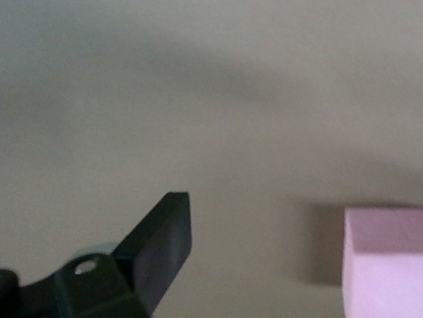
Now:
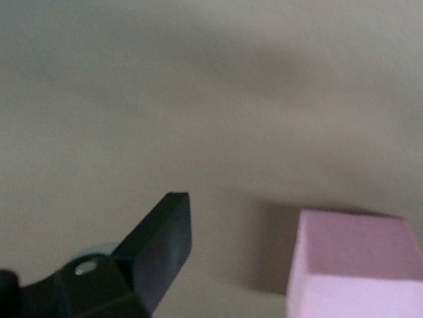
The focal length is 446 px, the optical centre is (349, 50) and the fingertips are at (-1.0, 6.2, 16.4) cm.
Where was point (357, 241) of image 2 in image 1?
[395, 228]
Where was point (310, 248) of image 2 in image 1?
[355, 236]
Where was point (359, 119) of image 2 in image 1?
[382, 124]
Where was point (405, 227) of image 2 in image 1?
out of view
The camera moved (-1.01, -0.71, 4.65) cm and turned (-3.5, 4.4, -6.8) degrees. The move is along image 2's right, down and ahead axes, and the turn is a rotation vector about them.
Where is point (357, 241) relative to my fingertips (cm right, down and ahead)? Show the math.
Same point in image 1: (395, 228)
Lens distortion: small
Corrected for the turn = (395, 228) rotated by (3.5, -4.4, 6.8) degrees = (341, 199)
Shift in y = 199 − 241 = -42 px
Pixels from centre = 199 − 50 = 149 px
Depth = (focal length × move down − pixels from centre × move ahead) / shift = (446 × (-0.71) − 149 × 4.65) / (-42) = (-316.66 − 692.85) / (-42) = -1009.51 / (-42) = 24.0 cm
Right of the camera = (x − centre x) × depth / focal length = (357 − 349) × 24.0 / 446 = 0.4 cm
Down from the camera = (y − centre y) × depth / focal length = (241 − 50) × 24.0 / 446 = 10.3 cm
From the fingertips = (right, down, depth) − fingertips = (0.4, 10.3, 24.0) − (-1.0, 6.2, 16.4) = (1.4, 4.1, 7.6) cm
Between the fingers? no
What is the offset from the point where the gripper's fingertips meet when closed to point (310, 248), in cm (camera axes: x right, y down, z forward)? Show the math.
Same point in image 1: (355, 236)
Lens distortion: small
Corrected for the turn = (355, 236) rotated by (3.5, -4.4, 6.8) degrees = (301, 203)
Shift in y = 203 − 248 = -45 px
Pixels from centre = 203 − 50 = 153 px
Depth = (focal length × move down − pixels from centre × move ahead) / shift = (446 × (-0.71) − 153 × 4.65) / (-45) = (-316.66 − 711.45) / (-45) = -1028.11 / (-45) = 22.8 cm
Right of the camera = (x − centre x) × depth / focal length = (310 − 349) × 22.8 / 446 = -2.0 cm
Down from the camera = (y − centre y) × depth / focal length = (248 − 50) × 22.8 / 446 = 10.1 cm
From the fingertips = (right, down, depth) − fingertips = (-2.0, 10.1, 22.8) − (-1.0, 6.2, 16.4) = (-1.0, 3.9, 6.4) cm
Between the fingers? no
